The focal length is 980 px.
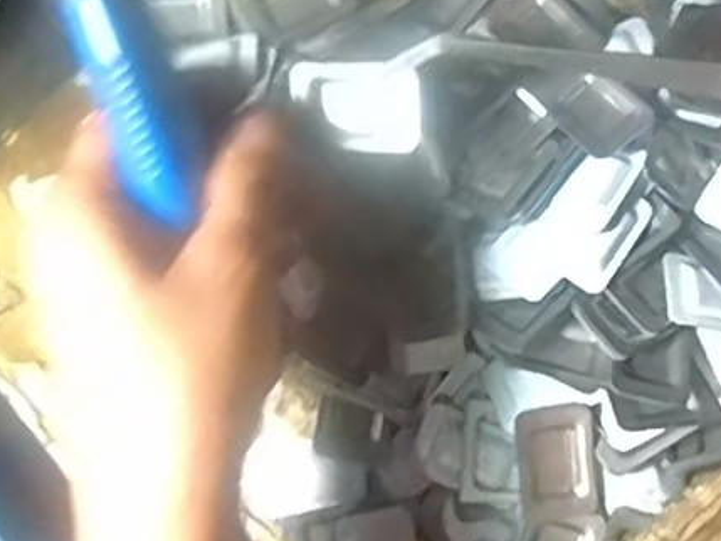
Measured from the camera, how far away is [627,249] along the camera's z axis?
12.55 inches

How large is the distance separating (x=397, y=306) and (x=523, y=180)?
6.2 centimetres

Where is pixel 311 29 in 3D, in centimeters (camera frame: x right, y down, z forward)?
(-1.6, -8.9, 35.9)

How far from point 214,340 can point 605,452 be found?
0.148m

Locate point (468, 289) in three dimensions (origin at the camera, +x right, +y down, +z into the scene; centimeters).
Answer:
(3.8, 0.6, 32.8)

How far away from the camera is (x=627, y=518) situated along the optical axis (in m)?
0.331

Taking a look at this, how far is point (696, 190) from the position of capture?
0.333 metres

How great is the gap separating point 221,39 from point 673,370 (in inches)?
7.79

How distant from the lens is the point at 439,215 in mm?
332

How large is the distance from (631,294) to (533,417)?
0.173 feet

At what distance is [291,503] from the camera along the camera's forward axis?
1.146 feet

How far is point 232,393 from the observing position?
0.814 ft

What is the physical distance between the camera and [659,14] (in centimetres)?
34.3

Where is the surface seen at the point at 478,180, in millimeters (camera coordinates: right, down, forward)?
(42, -31, 333)

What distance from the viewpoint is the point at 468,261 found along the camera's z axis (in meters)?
0.330

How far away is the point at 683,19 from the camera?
341mm
